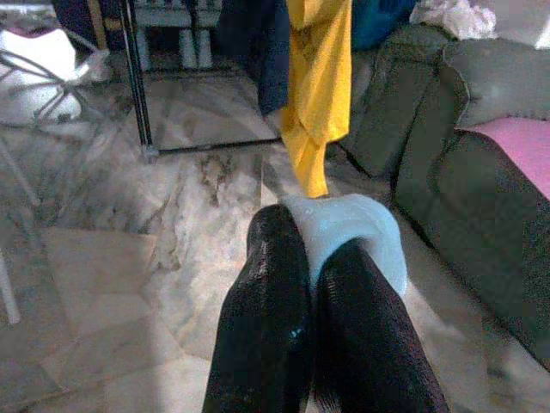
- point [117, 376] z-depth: 674 mm
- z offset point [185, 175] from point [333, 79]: 415 mm
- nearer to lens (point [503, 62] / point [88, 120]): Point [503, 62]
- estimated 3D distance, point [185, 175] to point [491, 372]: 982 mm
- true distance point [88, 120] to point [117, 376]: 942 mm
